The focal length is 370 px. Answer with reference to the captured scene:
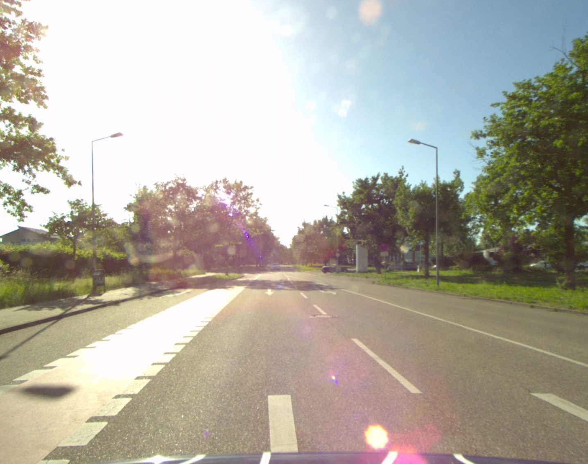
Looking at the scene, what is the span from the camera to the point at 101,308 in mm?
13918

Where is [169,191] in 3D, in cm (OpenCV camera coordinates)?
(-1490, -463, 4355)

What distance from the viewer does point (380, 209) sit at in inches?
1450

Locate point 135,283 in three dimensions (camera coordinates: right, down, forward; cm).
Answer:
(-1134, 362, 2541)

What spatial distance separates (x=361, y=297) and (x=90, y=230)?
51.5 ft

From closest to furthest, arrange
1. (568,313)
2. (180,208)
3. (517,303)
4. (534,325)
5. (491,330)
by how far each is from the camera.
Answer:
(491,330), (534,325), (568,313), (517,303), (180,208)

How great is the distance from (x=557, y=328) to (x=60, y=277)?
26471mm

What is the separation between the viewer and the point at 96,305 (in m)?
14.3

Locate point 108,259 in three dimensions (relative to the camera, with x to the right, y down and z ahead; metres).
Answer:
(-16.55, 2.44, 31.83)

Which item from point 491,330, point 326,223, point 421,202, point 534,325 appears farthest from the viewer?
point 326,223

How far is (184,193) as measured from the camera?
44.0 m

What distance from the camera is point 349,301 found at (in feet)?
51.3

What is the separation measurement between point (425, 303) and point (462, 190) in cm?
1416

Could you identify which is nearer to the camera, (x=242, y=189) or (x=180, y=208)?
(x=242, y=189)

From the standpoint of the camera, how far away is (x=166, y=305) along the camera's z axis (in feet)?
48.5

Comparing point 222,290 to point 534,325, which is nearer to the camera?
point 534,325

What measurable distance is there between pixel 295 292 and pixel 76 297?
10.9 m

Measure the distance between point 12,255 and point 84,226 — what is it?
7.24 m

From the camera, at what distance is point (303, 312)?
12.1m

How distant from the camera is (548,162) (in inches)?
562

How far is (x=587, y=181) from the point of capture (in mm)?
12325

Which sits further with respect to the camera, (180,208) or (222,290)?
(180,208)

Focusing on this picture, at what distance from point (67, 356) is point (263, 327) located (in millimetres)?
4468
